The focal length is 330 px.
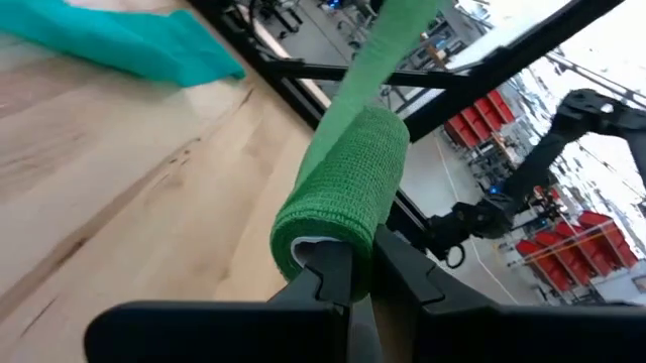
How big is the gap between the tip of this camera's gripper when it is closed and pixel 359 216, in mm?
19

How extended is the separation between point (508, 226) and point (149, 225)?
593mm

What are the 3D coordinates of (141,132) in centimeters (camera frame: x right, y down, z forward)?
(-16.1, -4.5, 28.5)

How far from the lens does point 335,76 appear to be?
51.8cm

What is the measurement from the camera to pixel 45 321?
0.561ft

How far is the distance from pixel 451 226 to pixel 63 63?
63.6cm

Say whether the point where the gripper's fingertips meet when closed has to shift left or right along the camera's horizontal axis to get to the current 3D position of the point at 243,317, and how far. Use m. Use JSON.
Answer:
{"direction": "left", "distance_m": 0.019}

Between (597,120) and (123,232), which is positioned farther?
(597,120)

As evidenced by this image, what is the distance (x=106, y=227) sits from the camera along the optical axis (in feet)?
0.72

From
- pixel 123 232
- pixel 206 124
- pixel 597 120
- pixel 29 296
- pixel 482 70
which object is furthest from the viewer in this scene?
pixel 597 120

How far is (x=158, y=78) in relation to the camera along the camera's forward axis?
329mm

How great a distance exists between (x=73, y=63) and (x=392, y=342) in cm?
32.9

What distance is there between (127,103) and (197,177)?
0.294ft

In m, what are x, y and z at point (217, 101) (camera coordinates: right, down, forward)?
(-0.132, -0.101, 0.399)

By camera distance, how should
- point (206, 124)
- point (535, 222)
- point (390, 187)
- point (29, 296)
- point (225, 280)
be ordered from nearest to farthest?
point (390, 187) < point (29, 296) < point (225, 280) < point (206, 124) < point (535, 222)

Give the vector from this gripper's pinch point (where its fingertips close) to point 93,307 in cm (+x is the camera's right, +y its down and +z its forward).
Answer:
(-14.6, 5.3, 8.0)

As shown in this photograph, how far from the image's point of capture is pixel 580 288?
4.19 m

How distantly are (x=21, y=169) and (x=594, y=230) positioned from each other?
5.22 metres

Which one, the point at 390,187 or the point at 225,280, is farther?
the point at 225,280

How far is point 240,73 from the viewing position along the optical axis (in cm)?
46.1

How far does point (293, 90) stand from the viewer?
0.55 m

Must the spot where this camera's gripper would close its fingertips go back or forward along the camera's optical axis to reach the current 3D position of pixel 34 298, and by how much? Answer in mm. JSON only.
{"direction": "forward", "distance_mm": 62}

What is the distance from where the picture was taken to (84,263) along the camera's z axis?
0.20 meters

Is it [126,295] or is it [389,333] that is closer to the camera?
[389,333]

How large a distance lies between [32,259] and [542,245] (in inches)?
204.48

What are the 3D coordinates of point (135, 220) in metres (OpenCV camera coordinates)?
(-0.139, 0.027, 0.238)

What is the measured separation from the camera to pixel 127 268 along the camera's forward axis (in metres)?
0.22
